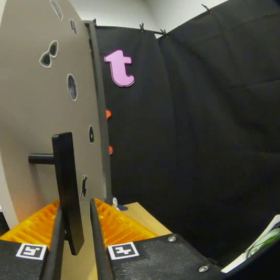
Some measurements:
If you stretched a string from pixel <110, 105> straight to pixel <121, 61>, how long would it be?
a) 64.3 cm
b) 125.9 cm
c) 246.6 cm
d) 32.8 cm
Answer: d
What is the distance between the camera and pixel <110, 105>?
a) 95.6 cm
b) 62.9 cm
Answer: a
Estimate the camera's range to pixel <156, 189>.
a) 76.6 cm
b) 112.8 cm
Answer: b
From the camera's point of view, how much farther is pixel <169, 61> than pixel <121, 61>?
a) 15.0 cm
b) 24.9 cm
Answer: a
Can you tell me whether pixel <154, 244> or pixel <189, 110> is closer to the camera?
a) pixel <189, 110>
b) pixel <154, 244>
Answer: b
